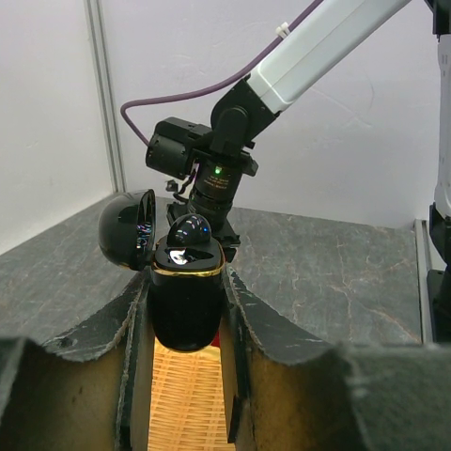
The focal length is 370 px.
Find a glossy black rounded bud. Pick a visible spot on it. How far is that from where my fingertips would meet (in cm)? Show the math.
Where the fingertips would meet: at (190, 273), depth ≈ 14.9 cm
Glossy black rounded bud: at (190, 230), depth ≈ 12.6 cm
Forward = object depth - fingertip depth = 12.6 - 14.9 = -2.3 cm
Right of the fingertips ≈ 0.0 cm
Down from the fingertips ≈ -1.7 cm
Distance = √(forward² + right² + down²) = √((-2.3)² + 0.0² + (-1.7)²) = 2.9 cm
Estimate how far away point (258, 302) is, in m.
0.105
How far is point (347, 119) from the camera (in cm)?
71.5
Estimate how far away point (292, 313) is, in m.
0.504
